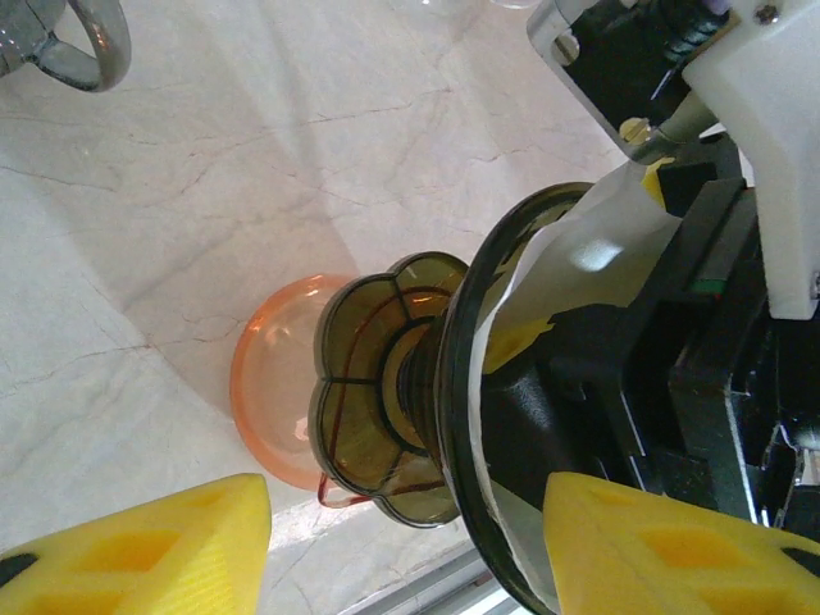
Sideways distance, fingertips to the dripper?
Left: 6 millimeters.
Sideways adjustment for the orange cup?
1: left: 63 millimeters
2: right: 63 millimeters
1: left: 63 millimeters
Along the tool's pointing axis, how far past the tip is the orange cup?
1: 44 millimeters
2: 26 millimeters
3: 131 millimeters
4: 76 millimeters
3: 131 millimeters
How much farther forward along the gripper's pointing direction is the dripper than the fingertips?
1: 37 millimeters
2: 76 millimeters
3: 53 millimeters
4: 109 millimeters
2: 76 millimeters
